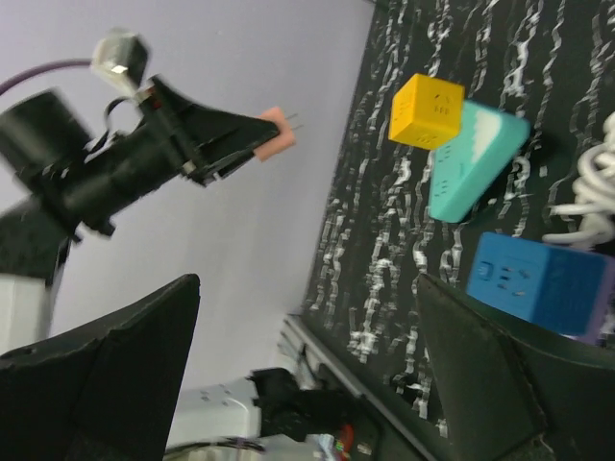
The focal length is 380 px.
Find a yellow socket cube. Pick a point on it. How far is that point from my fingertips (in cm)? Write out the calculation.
Where the fingertips would meet: at (306, 283), depth ≈ 14.9 cm
Yellow socket cube: at (428, 105), depth ≈ 40.4 cm
Forward = object depth - fingertip depth = 40.4 - 14.9 = 25.5 cm
Right of the fingertips ≈ 12.8 cm
Down from the fingertips ≈ -15.9 cm
Total distance = √(forward² + right² + down²) = √(25.5² + 12.8² + (-15.9)²) = 32.7 cm
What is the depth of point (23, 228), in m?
0.324
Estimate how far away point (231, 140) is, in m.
0.351
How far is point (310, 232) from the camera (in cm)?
83.8
